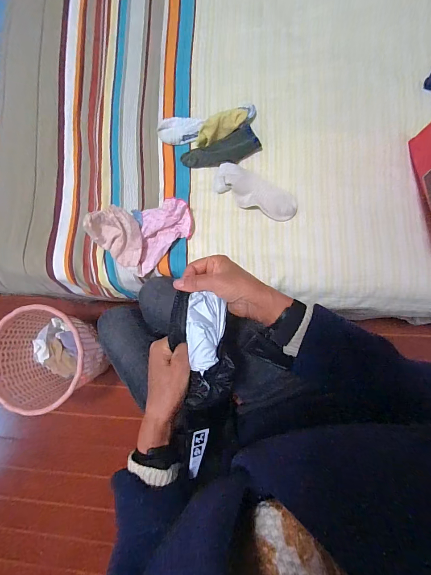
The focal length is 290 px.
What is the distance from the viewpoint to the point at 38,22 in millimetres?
634

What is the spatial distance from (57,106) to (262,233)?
1.699 ft

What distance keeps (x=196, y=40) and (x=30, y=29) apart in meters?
0.365

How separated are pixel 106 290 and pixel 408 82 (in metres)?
0.706

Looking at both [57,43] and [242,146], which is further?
[57,43]

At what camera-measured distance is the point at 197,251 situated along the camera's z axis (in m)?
0.567

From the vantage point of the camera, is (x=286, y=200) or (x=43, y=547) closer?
(x=286, y=200)

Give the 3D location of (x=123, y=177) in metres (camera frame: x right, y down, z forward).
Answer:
(-0.195, -0.233, 0.620)

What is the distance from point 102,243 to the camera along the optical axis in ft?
1.881

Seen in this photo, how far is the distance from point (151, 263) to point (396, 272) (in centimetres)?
44.6

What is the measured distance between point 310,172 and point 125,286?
0.432 m

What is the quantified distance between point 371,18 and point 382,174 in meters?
0.305

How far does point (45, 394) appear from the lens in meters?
0.888

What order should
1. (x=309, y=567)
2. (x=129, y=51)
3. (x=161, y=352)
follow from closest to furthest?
(x=309, y=567), (x=161, y=352), (x=129, y=51)

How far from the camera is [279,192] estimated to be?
56.6cm

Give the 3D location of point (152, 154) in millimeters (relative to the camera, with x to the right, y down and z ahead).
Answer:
(-130, -276, 611)

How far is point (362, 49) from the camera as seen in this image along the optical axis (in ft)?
1.820

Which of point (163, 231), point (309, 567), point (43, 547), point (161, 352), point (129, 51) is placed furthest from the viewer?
point (43, 547)

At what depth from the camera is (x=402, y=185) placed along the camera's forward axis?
21.31 inches

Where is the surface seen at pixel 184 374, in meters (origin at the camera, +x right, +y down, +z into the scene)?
(-0.037, 0.104, 0.351)

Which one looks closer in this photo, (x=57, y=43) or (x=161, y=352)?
(x=161, y=352)

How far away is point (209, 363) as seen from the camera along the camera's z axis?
35.9 centimetres

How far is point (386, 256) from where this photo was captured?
523 millimetres
